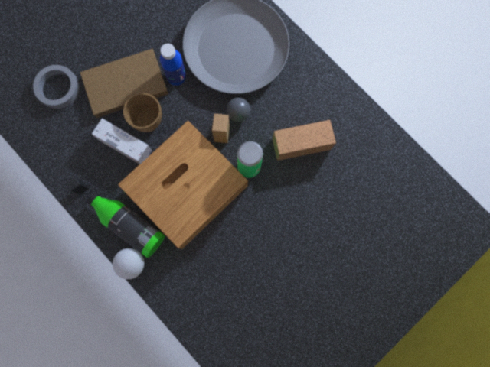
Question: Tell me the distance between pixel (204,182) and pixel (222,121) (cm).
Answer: 13.9cm

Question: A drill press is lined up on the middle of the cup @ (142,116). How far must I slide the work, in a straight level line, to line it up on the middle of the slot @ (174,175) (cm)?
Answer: 16.7cm

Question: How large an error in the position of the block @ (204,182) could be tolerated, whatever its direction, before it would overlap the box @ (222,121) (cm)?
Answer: 1.9cm

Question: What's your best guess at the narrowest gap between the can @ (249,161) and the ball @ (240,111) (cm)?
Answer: 7.8cm

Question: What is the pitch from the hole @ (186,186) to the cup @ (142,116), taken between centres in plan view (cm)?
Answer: 20.0cm

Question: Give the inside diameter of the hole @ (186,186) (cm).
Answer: 1.4cm

